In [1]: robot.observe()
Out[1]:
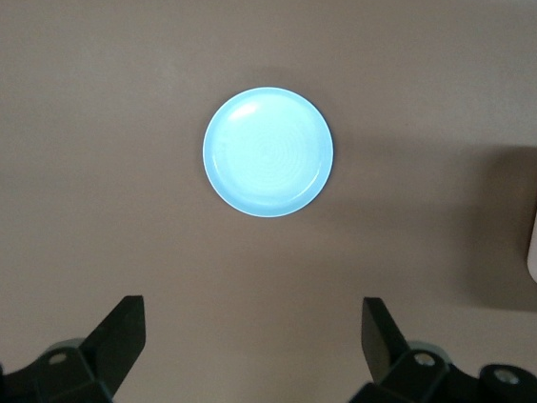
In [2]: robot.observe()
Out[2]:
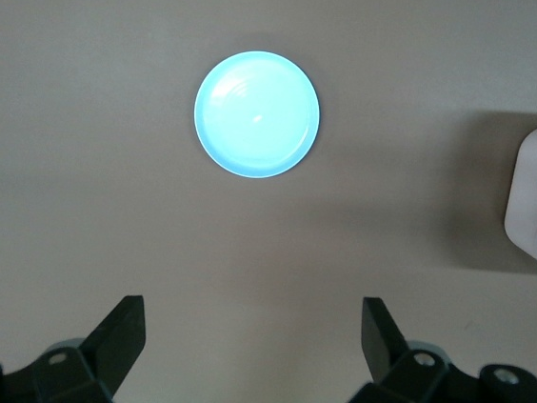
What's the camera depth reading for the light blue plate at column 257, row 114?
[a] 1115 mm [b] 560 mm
[b] 560 mm
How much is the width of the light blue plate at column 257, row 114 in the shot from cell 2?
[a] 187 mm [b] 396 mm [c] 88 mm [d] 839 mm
[a] 187 mm
